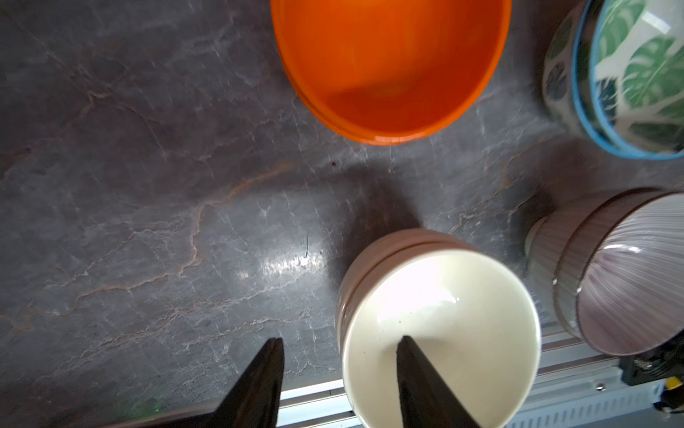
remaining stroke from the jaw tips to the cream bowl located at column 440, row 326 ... 0.063 metres
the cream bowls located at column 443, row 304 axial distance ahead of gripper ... 0.068 metres
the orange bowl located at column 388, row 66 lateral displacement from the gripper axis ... 0.033 metres right
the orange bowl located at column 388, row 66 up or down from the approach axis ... up
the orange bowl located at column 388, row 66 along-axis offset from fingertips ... 0.121 metres
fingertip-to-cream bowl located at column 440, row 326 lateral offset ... 0.077 metres right
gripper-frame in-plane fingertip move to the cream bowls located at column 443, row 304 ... 0.077 metres right / 0.050 metres down
